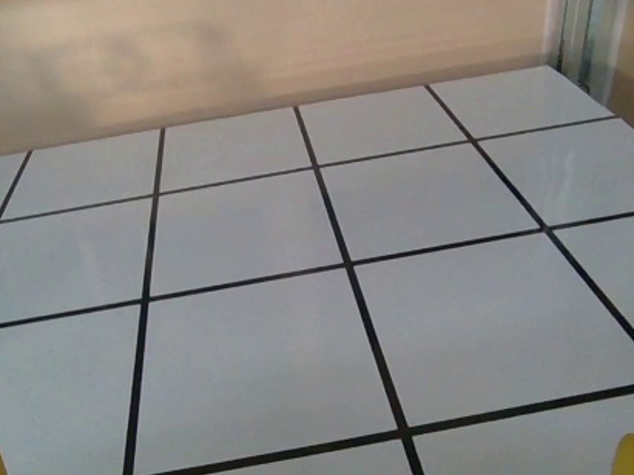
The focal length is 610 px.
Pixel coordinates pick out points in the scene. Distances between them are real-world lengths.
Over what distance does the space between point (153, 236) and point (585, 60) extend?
360 mm

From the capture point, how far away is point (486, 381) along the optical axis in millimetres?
233

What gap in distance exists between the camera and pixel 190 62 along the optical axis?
463 mm

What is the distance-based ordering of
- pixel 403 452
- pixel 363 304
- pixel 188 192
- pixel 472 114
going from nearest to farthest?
pixel 403 452, pixel 363 304, pixel 188 192, pixel 472 114

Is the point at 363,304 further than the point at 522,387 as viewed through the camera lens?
Yes

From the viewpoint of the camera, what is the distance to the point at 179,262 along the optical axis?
31.2cm

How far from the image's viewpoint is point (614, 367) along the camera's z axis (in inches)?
9.15

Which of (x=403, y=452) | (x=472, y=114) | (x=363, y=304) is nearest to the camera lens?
(x=403, y=452)

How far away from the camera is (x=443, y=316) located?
263mm

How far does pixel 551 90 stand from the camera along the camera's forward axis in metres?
0.436

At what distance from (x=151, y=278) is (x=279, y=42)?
241 mm

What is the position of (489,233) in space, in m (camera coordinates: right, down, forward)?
(0.086, -0.002, 0.308)

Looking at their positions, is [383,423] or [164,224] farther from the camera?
[164,224]

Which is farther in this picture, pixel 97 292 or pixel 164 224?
pixel 164 224

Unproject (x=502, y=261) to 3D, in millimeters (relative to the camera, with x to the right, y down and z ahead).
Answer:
(86, 11, 289)

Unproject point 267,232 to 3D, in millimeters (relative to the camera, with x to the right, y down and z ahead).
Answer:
(-27, -3, 328)

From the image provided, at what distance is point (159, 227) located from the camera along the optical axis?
34.0 centimetres

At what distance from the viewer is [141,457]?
21.8 cm

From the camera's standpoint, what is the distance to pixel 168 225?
341 mm

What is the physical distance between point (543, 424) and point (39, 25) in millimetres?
414

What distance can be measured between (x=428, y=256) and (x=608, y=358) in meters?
0.092

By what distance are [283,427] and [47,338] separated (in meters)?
0.125

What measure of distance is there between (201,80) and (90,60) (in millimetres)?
83
